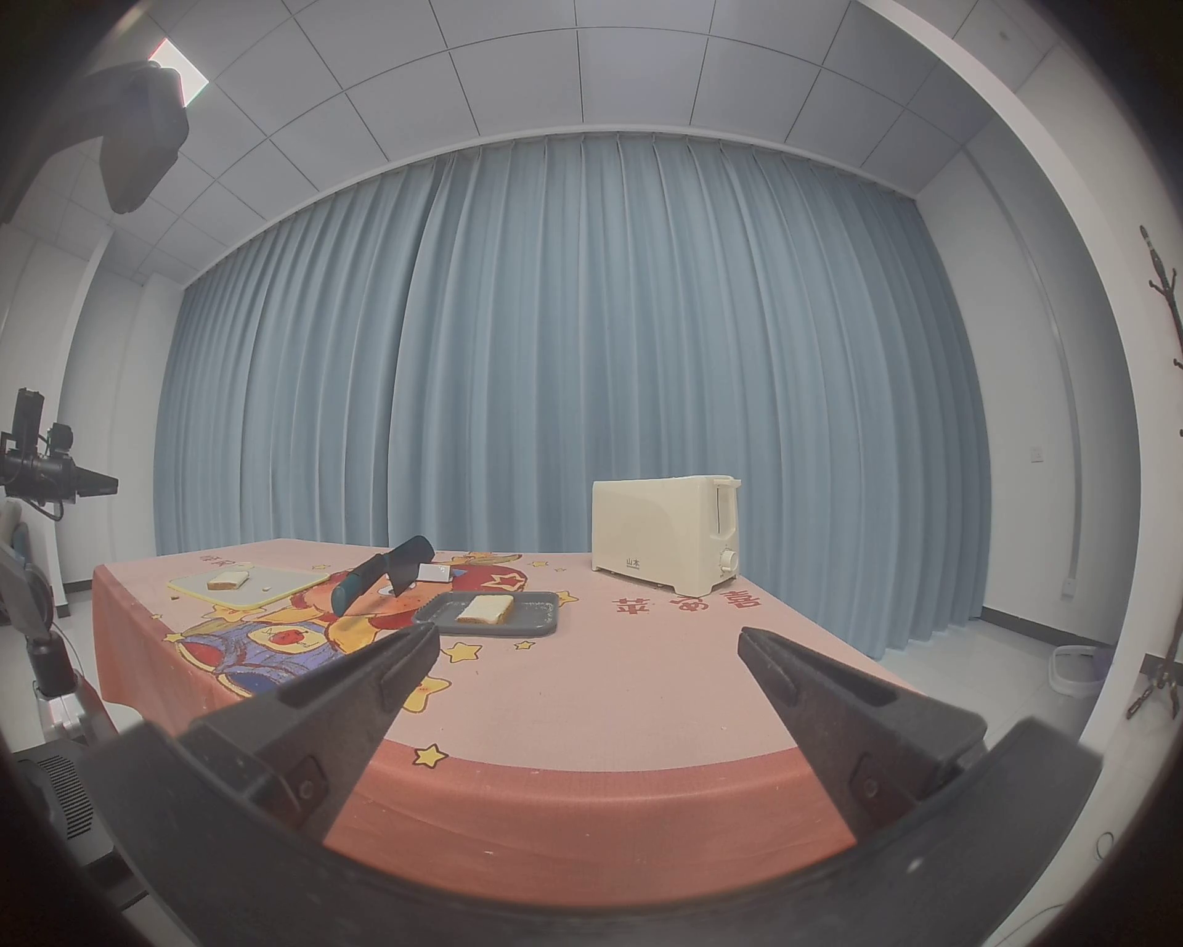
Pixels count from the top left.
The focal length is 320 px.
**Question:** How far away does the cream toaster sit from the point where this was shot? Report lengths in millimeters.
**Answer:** 419mm

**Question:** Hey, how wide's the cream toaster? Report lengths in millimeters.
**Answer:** 146mm

